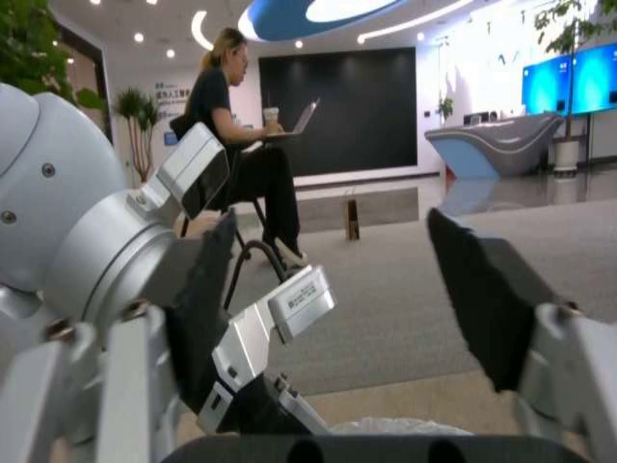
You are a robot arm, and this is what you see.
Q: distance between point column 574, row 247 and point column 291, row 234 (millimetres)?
Straight line: 1814mm.
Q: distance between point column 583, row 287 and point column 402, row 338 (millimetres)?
Straight line: 958mm.
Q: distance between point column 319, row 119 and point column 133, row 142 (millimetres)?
Straight line: 3642mm.
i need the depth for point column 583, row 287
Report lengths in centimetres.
Roughly 144.8cm from the viewpoint.
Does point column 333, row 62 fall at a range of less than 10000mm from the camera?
Yes
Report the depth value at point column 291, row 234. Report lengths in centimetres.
Looks like 196.0cm.
